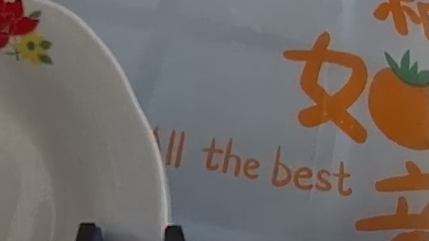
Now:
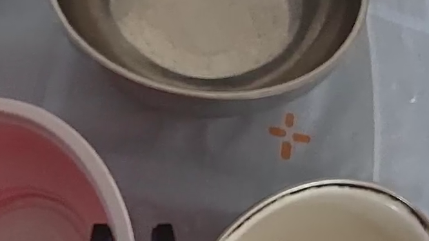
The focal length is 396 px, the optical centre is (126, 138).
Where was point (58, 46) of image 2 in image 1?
out of view
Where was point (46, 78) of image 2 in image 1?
out of view
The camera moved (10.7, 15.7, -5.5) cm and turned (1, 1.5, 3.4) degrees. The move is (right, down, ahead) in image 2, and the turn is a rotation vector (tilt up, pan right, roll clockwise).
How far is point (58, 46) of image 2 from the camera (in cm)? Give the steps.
Match in image 1: out of view, so can't triangulate
Depth by eye: about 20.0 cm
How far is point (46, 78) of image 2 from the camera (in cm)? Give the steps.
Match in image 1: out of view, so can't triangulate
Depth by eye: about 19.5 cm
